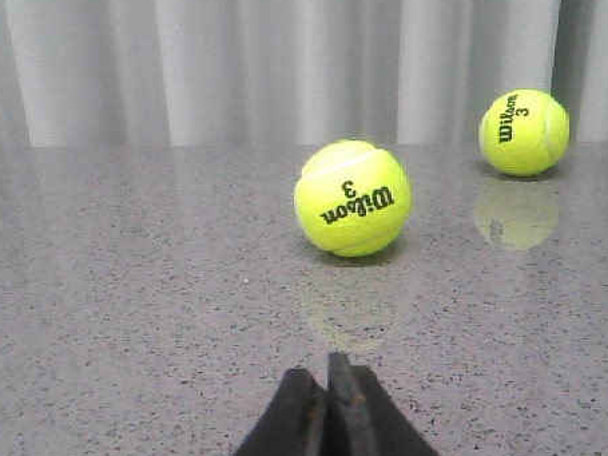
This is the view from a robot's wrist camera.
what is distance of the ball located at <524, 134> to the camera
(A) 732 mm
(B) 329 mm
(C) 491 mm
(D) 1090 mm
(C) 491 mm
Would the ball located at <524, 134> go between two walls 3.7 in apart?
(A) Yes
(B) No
(A) Yes
